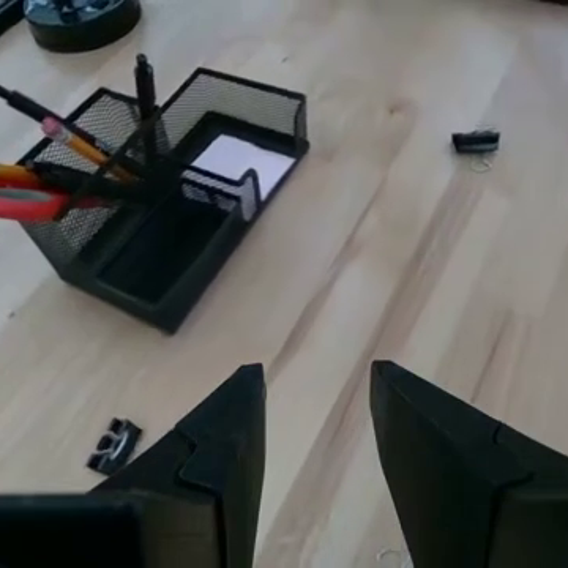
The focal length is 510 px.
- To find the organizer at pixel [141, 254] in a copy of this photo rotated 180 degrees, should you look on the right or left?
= right
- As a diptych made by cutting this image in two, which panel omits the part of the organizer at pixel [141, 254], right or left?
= right
